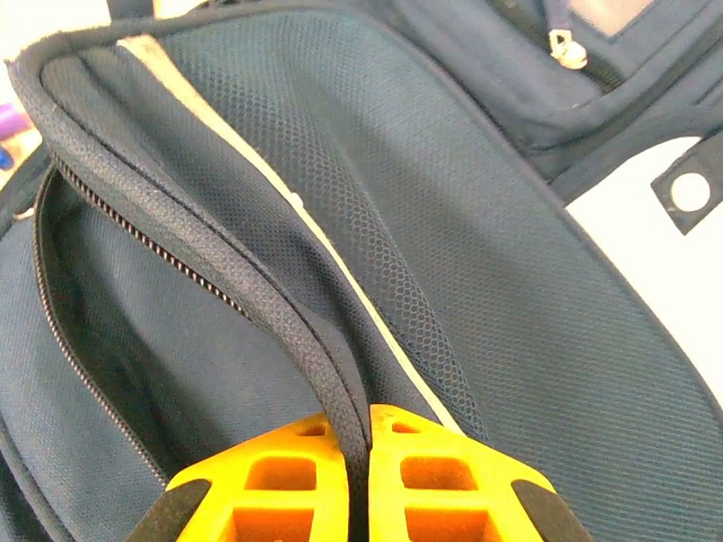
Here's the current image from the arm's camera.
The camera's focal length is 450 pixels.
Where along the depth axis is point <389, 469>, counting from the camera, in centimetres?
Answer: Looks like 6.7 centimetres.
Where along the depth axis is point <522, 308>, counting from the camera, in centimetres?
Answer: Looks like 14.6 centimetres.
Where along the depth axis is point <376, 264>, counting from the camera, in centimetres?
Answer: Looks like 12.0 centimetres.
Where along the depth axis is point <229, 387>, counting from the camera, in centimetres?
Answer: Looks like 12.4 centimetres.
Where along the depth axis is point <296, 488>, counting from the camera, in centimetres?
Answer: Looks like 7.4 centimetres.
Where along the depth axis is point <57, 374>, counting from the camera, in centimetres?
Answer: Looks like 12.2 centimetres.
